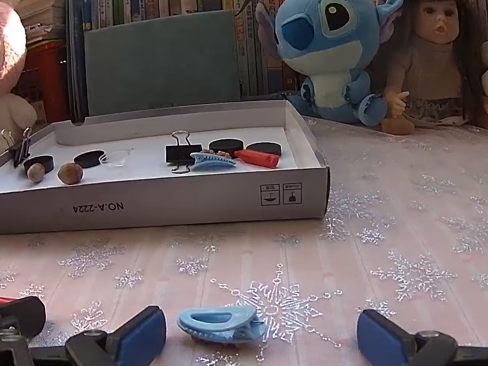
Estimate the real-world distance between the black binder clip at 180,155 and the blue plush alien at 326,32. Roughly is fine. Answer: 22 centimetres
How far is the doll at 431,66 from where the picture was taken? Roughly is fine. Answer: 44 centimetres
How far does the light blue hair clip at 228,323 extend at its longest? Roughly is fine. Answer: 4 centimetres
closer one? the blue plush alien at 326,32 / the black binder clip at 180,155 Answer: The black binder clip
